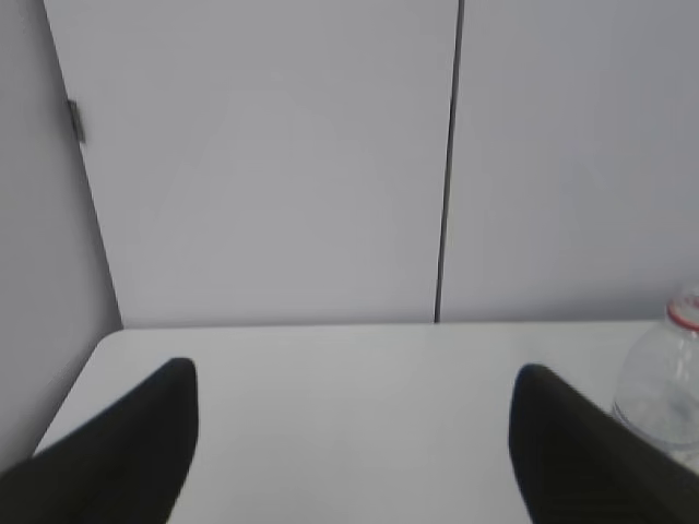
Please report the distance between the lens and the spot at (233, 376). Answer in inches. Estimated at 23.8 inches.
Camera-wise, the spot at (675, 404) or the spot at (512, 68), which is closer? I'd say the spot at (675, 404).
Looking at this photo, what's the depth of the spot at (472, 270) (inches)? 26.7 inches, roughly.
